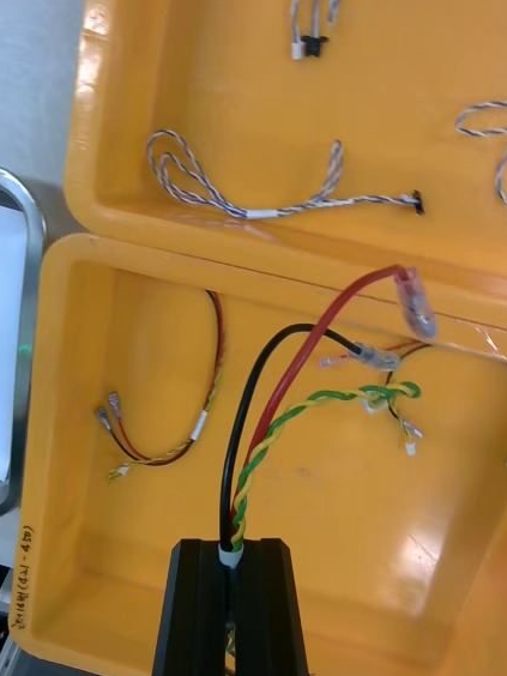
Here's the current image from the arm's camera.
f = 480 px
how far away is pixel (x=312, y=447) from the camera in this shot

around 13.3 inches

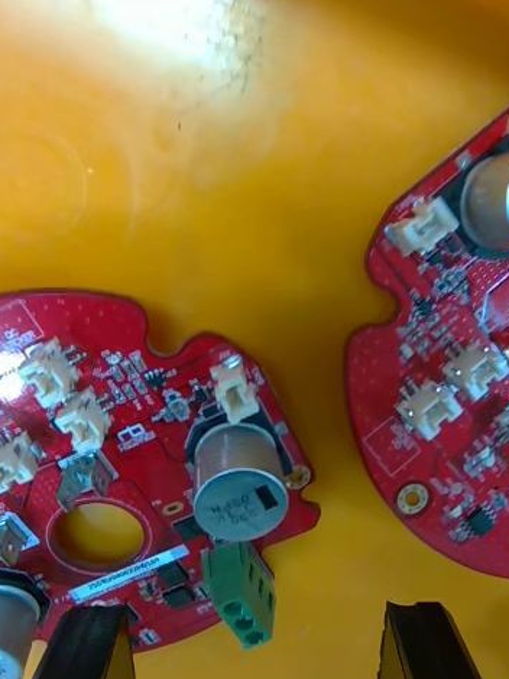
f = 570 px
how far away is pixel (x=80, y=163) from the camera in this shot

around 3.9 inches

